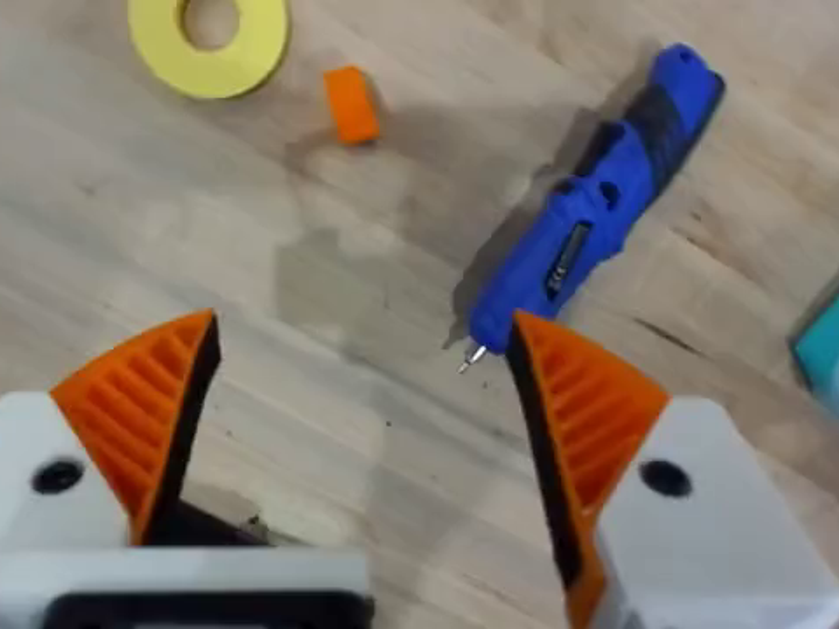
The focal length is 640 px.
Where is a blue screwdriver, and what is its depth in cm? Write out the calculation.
Location: (642, 145)
Edge pixels: (489, 352), (702, 60)
Size in the image = √((702 − 489)² + (352 − 60)²) = 361 px
Real size ≈ 20.6 cm
Depth = focal length × real size ÷ size in the image = 640 × 20.6 ÷ 361 = 36.5 cm
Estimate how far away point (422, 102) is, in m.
0.40
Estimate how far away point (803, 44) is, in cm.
39.2
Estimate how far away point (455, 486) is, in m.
0.46
